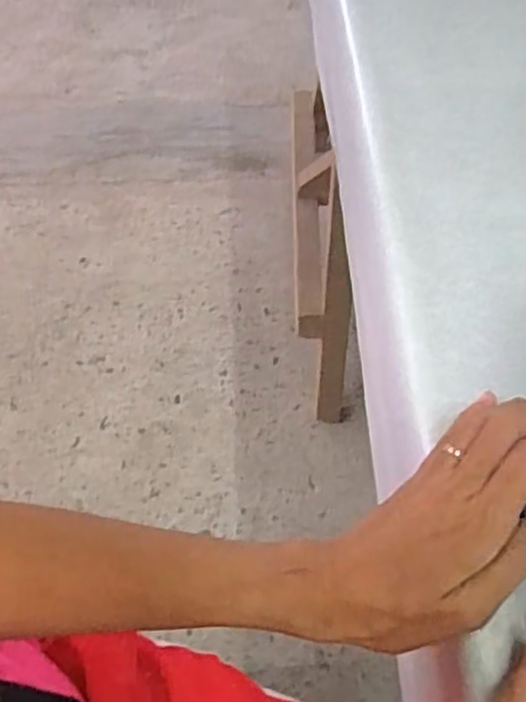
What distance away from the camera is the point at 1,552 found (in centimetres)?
34.2

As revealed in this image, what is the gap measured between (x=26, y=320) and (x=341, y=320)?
62.8 centimetres

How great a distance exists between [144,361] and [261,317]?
0.800 ft

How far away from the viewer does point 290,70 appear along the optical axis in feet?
5.734

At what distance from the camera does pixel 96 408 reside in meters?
1.289

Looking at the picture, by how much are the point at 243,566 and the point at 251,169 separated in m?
1.313

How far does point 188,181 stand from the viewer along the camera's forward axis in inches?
62.17

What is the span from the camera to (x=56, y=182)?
61.45 inches

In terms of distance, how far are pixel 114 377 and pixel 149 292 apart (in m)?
0.206

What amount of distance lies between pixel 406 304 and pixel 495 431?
127 mm

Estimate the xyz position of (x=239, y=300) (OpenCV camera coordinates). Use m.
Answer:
(-0.046, -0.105, 1.415)

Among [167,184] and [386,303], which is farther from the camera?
[167,184]

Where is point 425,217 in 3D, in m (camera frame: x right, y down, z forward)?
(0.114, -0.093, 0.478)

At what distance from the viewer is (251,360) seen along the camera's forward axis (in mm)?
1345

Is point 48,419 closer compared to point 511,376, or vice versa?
point 511,376

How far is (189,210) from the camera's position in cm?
152.7

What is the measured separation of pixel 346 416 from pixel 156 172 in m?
0.733

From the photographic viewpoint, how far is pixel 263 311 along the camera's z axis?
1.397m

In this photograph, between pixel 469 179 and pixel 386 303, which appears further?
pixel 469 179

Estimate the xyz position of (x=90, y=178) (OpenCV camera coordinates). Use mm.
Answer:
(-390, -392, 1579)

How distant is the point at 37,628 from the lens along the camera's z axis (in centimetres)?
34.5

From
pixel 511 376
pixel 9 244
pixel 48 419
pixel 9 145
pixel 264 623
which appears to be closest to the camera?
pixel 264 623

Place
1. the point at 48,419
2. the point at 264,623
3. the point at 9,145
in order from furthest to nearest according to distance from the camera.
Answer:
1. the point at 9,145
2. the point at 48,419
3. the point at 264,623
